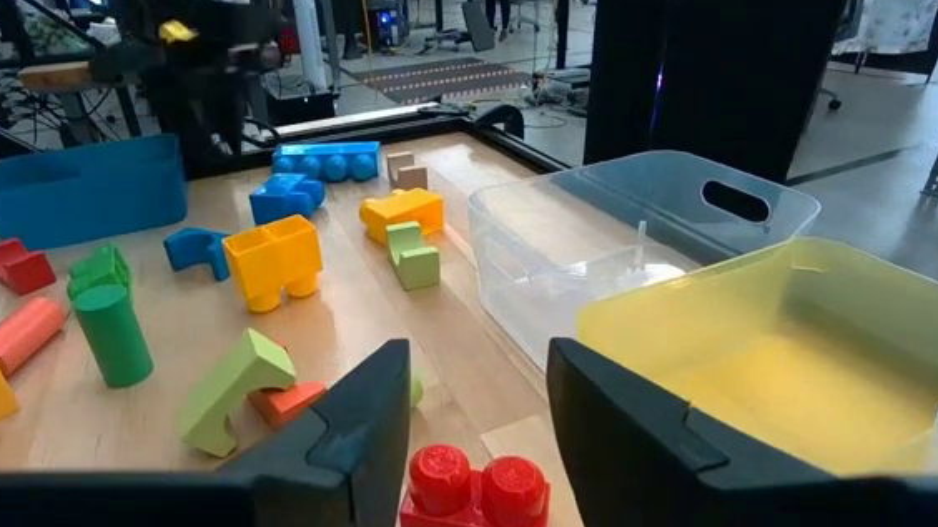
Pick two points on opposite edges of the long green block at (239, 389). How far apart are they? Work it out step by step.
Physical span ≈ 6.7 cm
Edge pixels: (190, 445), (279, 346)
Span in pixels = √((279 − 190)² + (445 − 346)²) = 133 px
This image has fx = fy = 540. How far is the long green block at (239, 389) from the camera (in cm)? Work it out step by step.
Distance from the camera = focal length × physical span / span in pixels = 540 × 6.7 / 133 = 27.2 cm
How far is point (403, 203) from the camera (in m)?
0.482
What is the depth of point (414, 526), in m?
0.235
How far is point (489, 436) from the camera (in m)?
0.286
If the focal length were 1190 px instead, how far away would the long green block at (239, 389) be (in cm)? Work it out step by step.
Distance from the camera = focal length × physical span / span in pixels = 1190 × 6.7 / 133 = 59.9 cm
